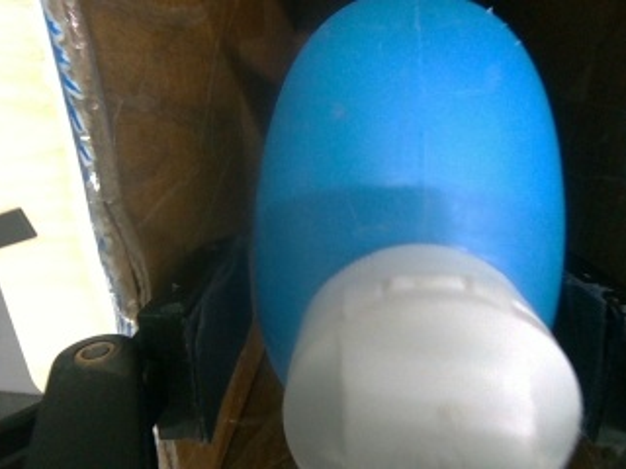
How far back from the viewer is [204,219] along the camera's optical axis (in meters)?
0.09

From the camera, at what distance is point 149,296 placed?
70mm

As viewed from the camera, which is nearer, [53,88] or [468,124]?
[468,124]

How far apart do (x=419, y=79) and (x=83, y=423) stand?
6.4 centimetres

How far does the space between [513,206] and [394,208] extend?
19 millimetres

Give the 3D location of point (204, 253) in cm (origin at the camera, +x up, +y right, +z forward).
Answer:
(-0.4, -2.1, 8.5)

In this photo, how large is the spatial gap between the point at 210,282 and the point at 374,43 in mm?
47

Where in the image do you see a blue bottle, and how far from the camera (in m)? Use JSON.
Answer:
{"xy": [409, 176], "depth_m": 0.060}

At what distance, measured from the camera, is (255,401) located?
14.3 cm

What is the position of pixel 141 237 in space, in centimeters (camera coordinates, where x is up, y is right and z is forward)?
(-0.1, -3.1, 7.8)

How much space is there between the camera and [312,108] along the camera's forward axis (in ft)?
0.22

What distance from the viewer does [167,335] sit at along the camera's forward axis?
0.219 ft

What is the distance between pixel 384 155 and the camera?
0.06 metres

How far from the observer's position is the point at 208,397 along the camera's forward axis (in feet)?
0.24

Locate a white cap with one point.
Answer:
(427,360)

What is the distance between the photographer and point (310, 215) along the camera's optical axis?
6.5 centimetres

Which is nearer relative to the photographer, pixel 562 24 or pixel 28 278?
pixel 562 24

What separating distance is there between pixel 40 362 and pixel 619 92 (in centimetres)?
39.0

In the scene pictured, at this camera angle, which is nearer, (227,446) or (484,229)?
(484,229)
